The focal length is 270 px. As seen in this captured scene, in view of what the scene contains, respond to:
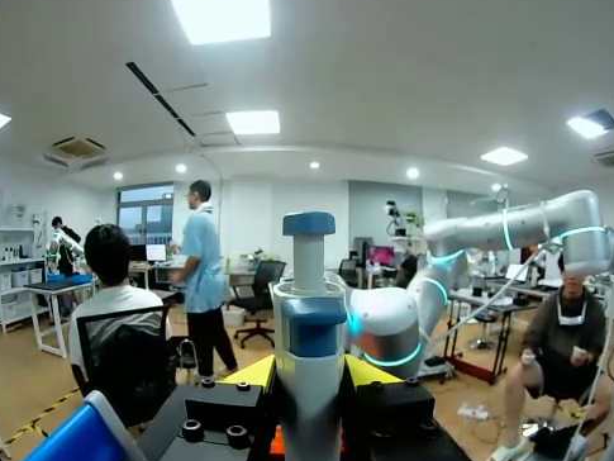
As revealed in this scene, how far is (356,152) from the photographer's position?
12.810ft

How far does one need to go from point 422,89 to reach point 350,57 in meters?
0.818

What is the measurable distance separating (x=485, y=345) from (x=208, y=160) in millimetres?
4798

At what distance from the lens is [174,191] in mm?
5277

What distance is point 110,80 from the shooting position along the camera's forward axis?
1.619 metres

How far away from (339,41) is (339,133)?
1.844m

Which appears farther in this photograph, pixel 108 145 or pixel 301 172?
pixel 301 172

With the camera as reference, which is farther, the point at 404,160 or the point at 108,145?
the point at 404,160

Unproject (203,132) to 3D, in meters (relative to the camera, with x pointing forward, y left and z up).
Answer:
(3.220, 1.363, 1.327)

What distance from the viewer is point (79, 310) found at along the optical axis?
735 millimetres

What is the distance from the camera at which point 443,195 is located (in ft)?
18.865

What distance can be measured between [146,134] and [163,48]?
1.839m

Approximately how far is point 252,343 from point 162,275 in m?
2.822

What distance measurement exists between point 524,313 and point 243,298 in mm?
4827

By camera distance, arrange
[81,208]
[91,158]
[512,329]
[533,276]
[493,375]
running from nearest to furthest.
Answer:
1. [493,375]
2. [533,276]
3. [512,329]
4. [91,158]
5. [81,208]

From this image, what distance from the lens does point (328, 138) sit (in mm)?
3654

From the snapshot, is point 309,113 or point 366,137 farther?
point 366,137

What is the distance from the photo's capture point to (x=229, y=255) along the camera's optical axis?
5040mm

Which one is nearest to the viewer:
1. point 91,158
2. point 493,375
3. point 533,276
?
point 493,375

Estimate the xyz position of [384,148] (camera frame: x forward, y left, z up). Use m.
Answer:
(3.924, -1.185, 1.283)

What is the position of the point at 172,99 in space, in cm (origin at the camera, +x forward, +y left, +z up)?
(225.7, 134.6, 136.6)

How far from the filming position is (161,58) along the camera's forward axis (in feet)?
5.199

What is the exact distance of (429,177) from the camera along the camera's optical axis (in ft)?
16.222
